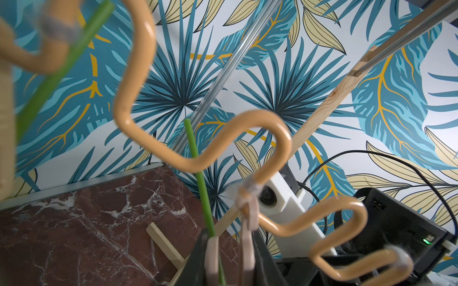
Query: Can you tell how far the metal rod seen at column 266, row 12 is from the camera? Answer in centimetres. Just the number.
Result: 60.9
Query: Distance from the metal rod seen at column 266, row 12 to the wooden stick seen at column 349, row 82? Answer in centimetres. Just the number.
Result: 48.8
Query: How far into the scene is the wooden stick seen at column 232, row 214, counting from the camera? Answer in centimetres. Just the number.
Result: 35.9
